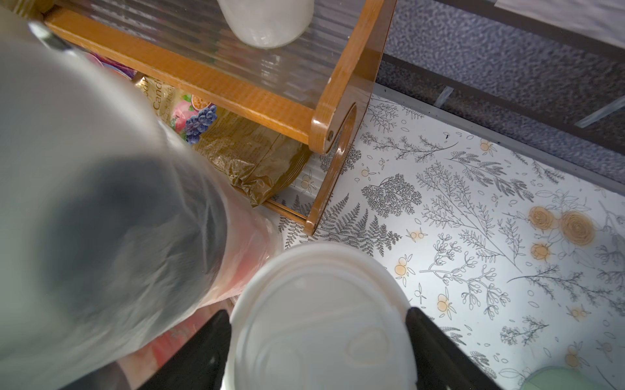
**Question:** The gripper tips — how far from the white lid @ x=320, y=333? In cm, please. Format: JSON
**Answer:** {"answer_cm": 0.8}

